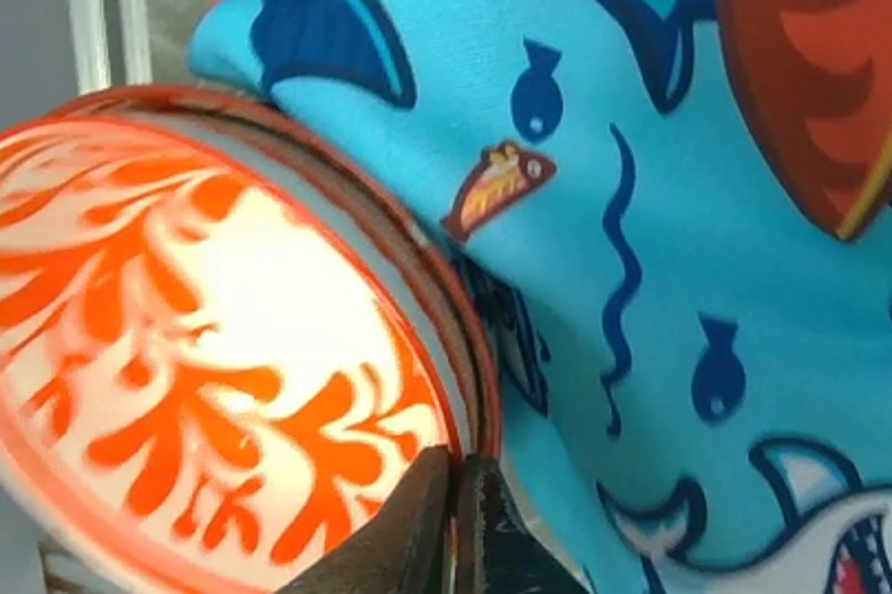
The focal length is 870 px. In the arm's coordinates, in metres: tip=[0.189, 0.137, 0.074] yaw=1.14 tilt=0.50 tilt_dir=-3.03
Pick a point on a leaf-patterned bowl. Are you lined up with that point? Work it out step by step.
Leaf-patterned bowl: pixel (204, 343)
Going straight down, the gripper lands at: (510, 395)
Gap right in the picture: about -0.062 m
Gap up in the picture: about 0.008 m
Picture right, in the arm's axes = (cos(yaw), sin(yaw)) = (cos(1.14), sin(1.14)) = (0.418, 0.909)
Picture up, in the arm's axes = (-sin(yaw), cos(yaw)) = (-0.909, 0.418)
Move = gap right * picture right + gap up * picture up = -0.062 * (0.418, 0.909) + 0.008 * (-0.909, 0.418) = (-0.033, -0.053) m
Target = tip + move = (0.189, 0.137) + (-0.033, -0.053) = (0.156, 0.084) m
Distance to move = sqrt((-0.033)^2 + (-0.053)^2) = 0.062 m
Lined up (within 0.02 m)? 0.062 >= 0.02, so no
